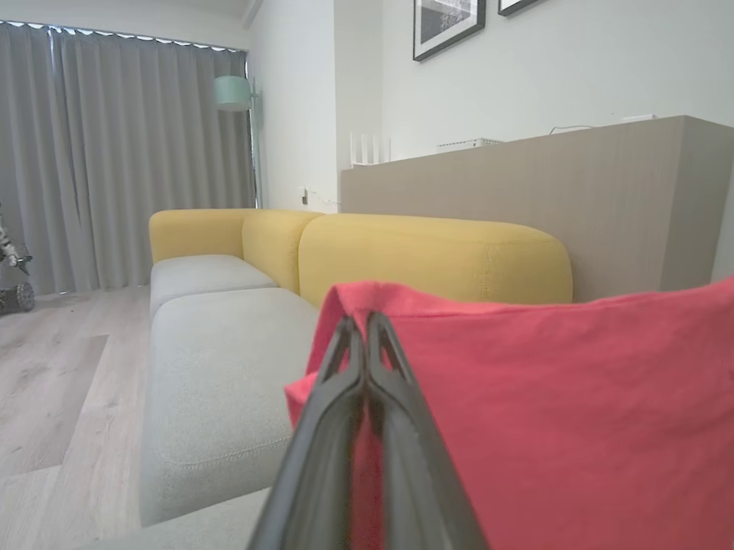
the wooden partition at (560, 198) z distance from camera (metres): 0.91
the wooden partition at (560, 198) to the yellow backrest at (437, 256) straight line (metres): 0.34
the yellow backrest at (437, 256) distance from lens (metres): 0.86
